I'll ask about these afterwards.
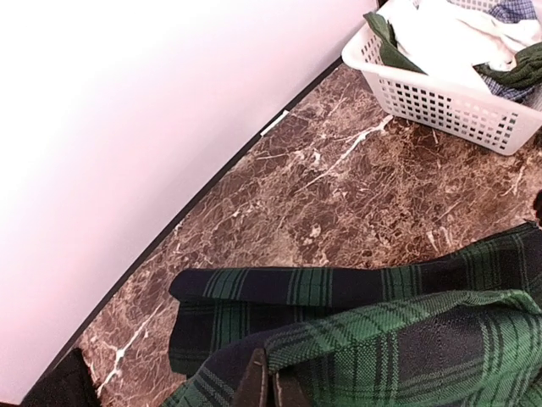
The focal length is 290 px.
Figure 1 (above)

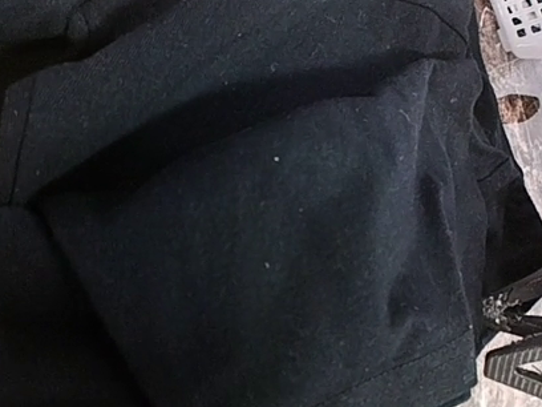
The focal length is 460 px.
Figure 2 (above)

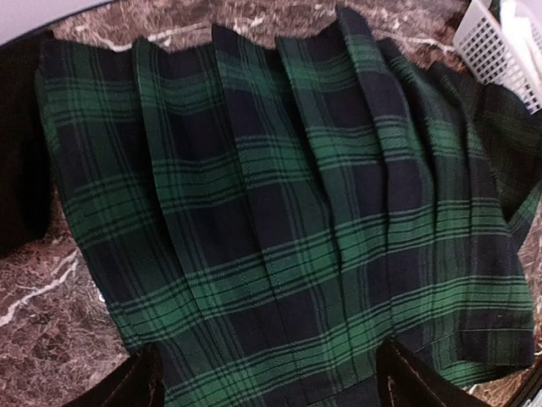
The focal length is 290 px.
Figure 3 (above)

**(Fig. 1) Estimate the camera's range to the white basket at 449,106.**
Maybe 260mm.

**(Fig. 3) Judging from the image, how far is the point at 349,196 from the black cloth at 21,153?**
About 274mm apart.

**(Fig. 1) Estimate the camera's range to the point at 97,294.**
Roughly 398mm from the viewpoint.

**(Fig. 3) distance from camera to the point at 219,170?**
Estimated at 222mm.

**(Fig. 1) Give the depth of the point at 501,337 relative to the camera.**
104mm or so.

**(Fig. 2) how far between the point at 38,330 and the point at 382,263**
Looks like 92mm.

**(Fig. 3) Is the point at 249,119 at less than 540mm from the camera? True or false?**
True

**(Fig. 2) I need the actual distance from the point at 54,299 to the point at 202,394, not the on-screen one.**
~40mm

